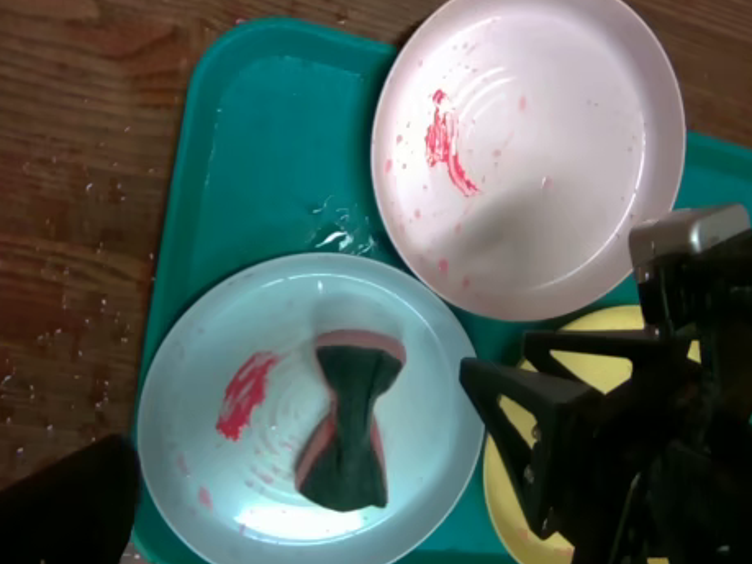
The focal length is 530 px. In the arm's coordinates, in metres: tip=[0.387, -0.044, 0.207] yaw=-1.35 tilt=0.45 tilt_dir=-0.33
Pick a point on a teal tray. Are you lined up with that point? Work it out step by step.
Teal tray: pixel (271, 199)
Spot straight below the gripper: (303, 308)
Error right in the image ≈ -0.017 m
Error up in the image ≈ 0.060 m
Image right, in the arm's axes = (cos(yaw), sin(yaw)) = (cos(-1.35), sin(-1.35)) = (0.219, -0.976)
Image up, in the arm's axes = (-sin(yaw), cos(yaw)) = (0.976, 0.219)
Move = error right × image right + error up × image up = -0.017 × (0.219, -0.976) + 0.060 × (0.976, 0.219) = (0.055, 0.030) m
New position = tip + move = (0.387, -0.044) + (0.055, 0.030) = (0.442, -0.014) m
Length of the move = √(0.055² + 0.030²) = 0.063 m
Lined up (within 0.02 m)? 0.063 ≥ 0.02, so no
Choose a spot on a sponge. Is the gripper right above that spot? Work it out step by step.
Sponge: pixel (339, 469)
Spot straight below the gripper: (303, 308)
Error right in the image ≈ 0.016 m
Error up in the image ≈ -0.083 m
Image right, in the arm's axes = (cos(yaw), sin(yaw)) = (cos(-1.35), sin(-1.35)) = (0.219, -0.976)
Image up, in the arm's axes = (-sin(yaw), cos(yaw)) = (0.976, 0.219)
Move = error right × image right + error up × image up = 0.016 × (0.219, -0.976) + (-0.083) × (0.976, 0.219) = (-0.078, -0.034) m
New position = tip + move = (0.387, -0.044) + (-0.078, -0.034) = (0.309, -0.078) m
Length of the move = √((-0.078)² + (-0.034)²) = 0.085 m
Lined up (within 0.02 m)? 0.085 ≥ 0.02, so no
